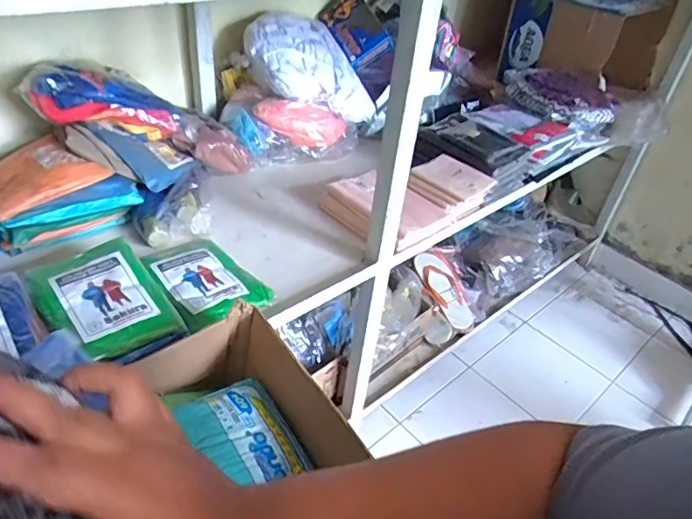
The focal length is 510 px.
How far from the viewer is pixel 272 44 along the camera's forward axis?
1105 millimetres

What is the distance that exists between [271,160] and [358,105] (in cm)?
25.3

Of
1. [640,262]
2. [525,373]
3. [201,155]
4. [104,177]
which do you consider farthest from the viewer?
[640,262]

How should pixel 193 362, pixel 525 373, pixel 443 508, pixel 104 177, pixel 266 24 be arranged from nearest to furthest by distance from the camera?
pixel 443 508 < pixel 193 362 < pixel 104 177 < pixel 266 24 < pixel 525 373

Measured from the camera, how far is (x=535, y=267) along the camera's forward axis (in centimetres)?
169.3

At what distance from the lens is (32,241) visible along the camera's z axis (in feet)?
2.76

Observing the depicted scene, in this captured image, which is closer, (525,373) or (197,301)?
(197,301)

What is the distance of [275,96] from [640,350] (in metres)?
1.43

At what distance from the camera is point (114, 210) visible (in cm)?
90.6

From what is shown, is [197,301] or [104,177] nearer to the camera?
[197,301]

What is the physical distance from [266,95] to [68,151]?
0.45m

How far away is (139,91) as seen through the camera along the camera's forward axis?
944 millimetres

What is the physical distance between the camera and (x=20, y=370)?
0.24m

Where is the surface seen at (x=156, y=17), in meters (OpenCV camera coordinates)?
(-0.391, -0.500, 1.059)

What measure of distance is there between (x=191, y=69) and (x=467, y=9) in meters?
1.11

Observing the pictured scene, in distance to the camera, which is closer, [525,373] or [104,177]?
[104,177]

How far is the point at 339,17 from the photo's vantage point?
1.28m

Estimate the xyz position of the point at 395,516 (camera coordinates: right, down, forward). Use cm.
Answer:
(2.9, 14.9, 29.7)

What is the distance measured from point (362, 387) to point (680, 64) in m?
1.47

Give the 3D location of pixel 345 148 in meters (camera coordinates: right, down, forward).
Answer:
(-0.001, -0.270, 1.243)

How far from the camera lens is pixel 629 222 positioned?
1.89m

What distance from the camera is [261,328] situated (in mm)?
658

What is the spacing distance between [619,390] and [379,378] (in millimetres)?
816
